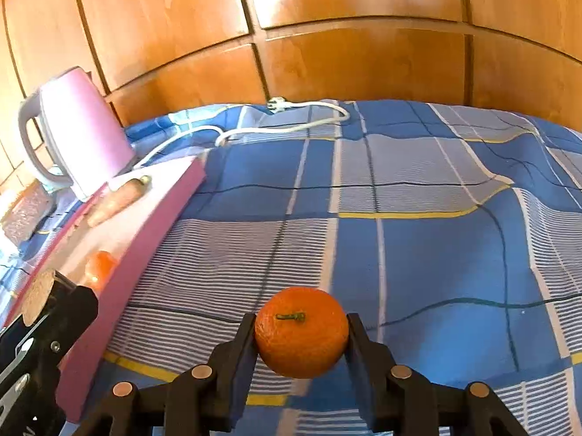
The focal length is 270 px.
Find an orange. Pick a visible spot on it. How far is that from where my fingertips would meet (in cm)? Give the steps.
Where the fingertips would meet: pixel (302, 322), depth ≈ 12.9 cm
Orange: pixel (302, 325), depth ≈ 9.7 cm
Forward = object depth − fingertip depth = 9.7 − 12.9 = -3.2 cm
Right of the fingertips ≈ 0.0 cm
Down from the fingertips ≈ -0.8 cm
Distance = √(forward² + right² + down²) = √((-3.2)² + 0.0² + (-0.8)²) = 3.3 cm
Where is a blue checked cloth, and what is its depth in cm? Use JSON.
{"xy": [485, 243], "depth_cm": 17.5}
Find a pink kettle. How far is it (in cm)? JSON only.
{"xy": [85, 138], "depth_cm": 31.5}
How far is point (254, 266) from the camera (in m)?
0.201
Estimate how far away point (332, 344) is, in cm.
9.6
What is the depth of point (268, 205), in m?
0.258
